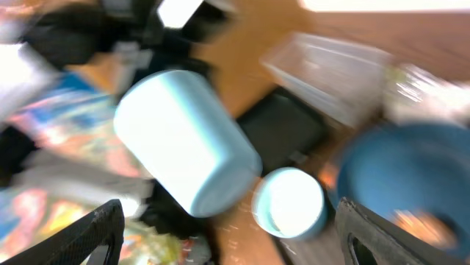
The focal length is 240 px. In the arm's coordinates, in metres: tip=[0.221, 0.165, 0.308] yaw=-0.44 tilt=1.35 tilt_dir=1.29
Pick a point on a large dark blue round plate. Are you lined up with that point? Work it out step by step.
Large dark blue round plate: at (405, 162)
Where the gripper would land if lowered vertically: below the picture
Error right in the picture ~ 0.108 m
Error up in the picture ~ 0.205 m
Picture right, in the arm's axes = (cos(yaw), sin(yaw)) = (cos(-0.44), sin(-0.44)) = (0.905, -0.426)
Picture up, in the arm's axes = (-sin(yaw), cos(yaw)) = (0.426, 0.905)
Move = error right * picture right + error up * picture up = 0.108 * (0.905, -0.426) + 0.205 * (0.426, 0.905) = (0.185, 0.140) m
Target = tip + move = (0.221, 0.165) + (0.185, 0.140) = (0.406, 0.305) m
Distance to move = sqrt(0.185**2 + 0.140**2) = 0.232 m
Lined up (within 0.02 m)? 0.232 >= 0.02, so no
